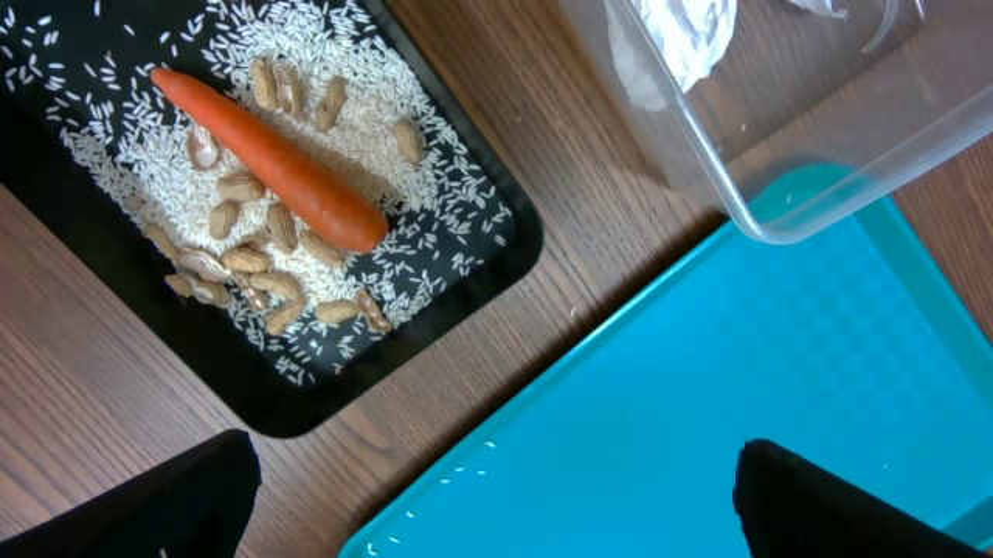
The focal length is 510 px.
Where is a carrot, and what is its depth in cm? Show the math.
Pixel: (329, 203)
Edges: (184, 75), (374, 245)
Apparent span = √((374 - 184)² + (245 - 75)²) = 255 px
Actual span ≈ 12.4 cm
Depth = focal length · actual span / apparent span = 510 · 12.4 / 255 = 24.8 cm
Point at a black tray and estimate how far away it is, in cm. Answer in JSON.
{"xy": [276, 408], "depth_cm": 28.2}
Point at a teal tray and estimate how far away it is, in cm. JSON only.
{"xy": [809, 346], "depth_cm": 31.0}
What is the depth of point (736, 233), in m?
0.29
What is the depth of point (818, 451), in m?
0.33
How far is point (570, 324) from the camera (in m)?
0.30
